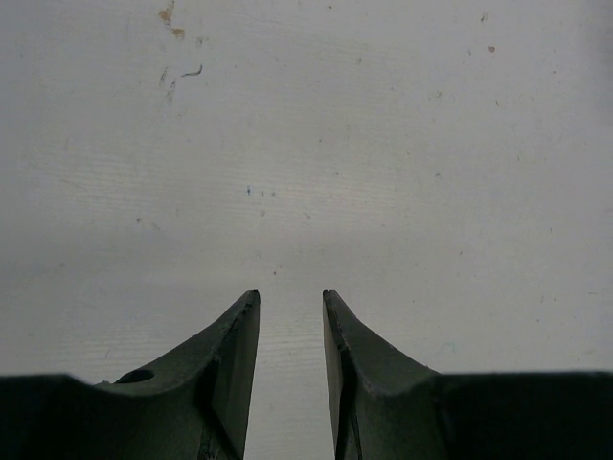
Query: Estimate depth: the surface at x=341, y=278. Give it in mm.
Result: 293
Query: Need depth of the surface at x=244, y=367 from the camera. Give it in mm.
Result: 107
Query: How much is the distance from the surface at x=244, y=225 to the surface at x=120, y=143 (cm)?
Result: 10.0
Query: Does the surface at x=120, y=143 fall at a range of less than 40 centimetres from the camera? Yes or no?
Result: yes
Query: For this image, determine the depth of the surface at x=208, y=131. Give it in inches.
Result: 10.4
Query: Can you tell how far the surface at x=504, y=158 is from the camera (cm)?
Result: 33.2
